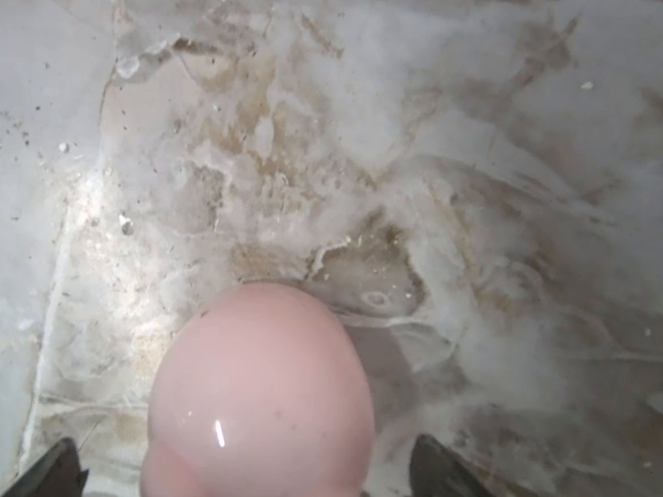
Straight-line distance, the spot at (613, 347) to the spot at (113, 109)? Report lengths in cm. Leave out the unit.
18.4
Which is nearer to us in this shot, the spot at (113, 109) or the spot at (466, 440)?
spot at (113, 109)
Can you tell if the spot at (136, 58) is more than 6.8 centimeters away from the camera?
Yes.
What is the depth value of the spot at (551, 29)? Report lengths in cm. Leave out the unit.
14.0
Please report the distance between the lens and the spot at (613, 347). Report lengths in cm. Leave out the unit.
14.8
